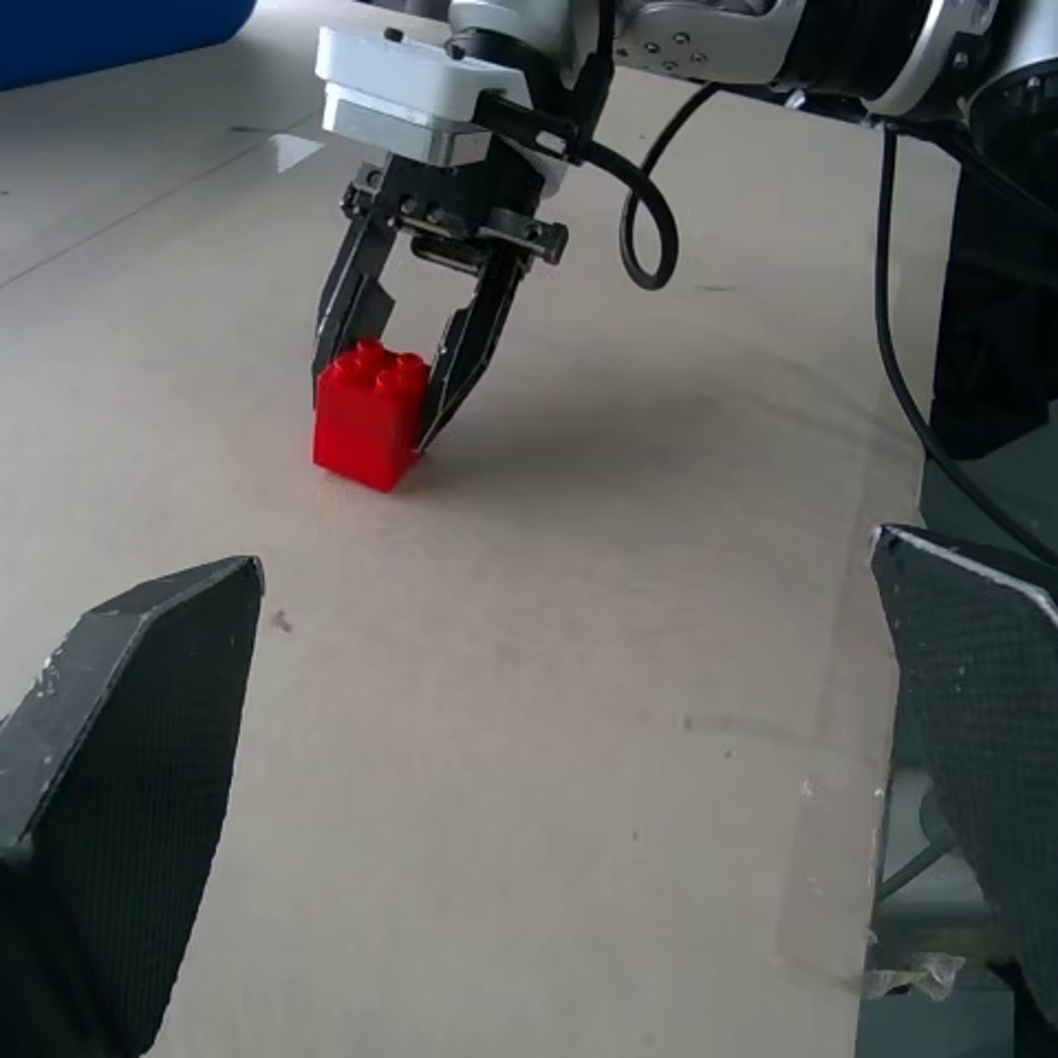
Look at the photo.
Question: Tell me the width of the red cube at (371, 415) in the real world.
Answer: 3.4 cm

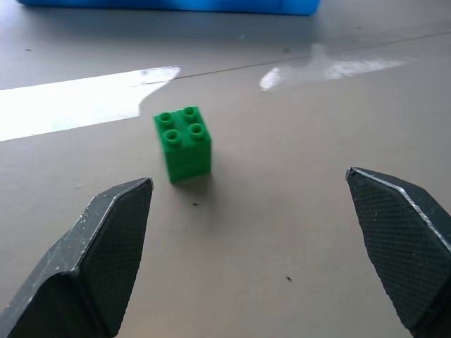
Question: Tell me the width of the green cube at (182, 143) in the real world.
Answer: 2.6 cm

